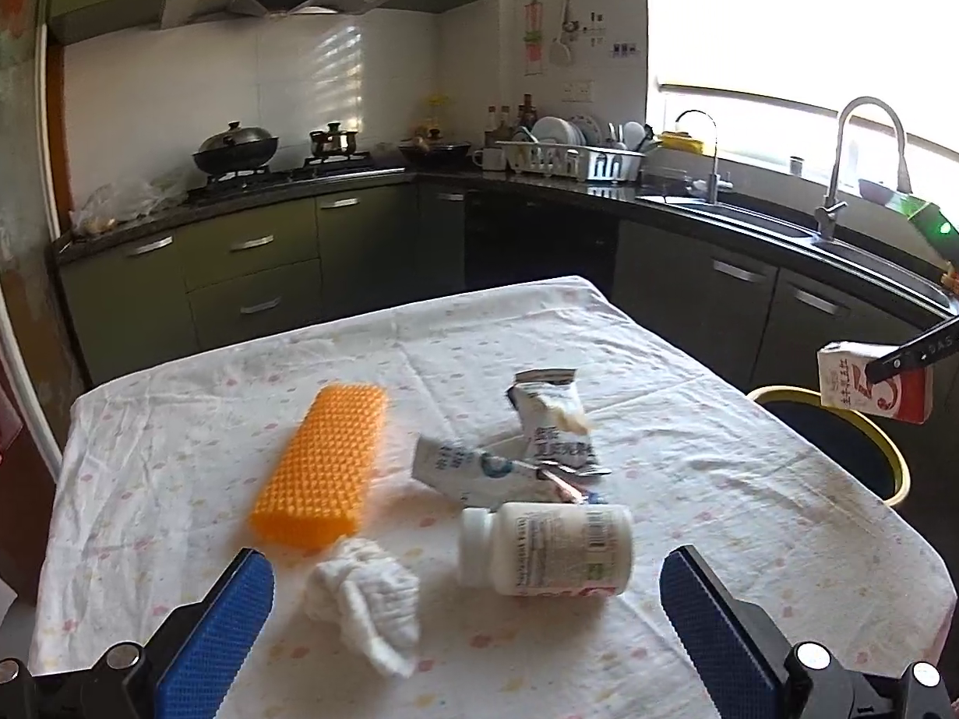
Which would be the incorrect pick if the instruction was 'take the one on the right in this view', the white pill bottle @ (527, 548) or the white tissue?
the white tissue
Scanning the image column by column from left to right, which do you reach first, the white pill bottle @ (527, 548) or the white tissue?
the white tissue
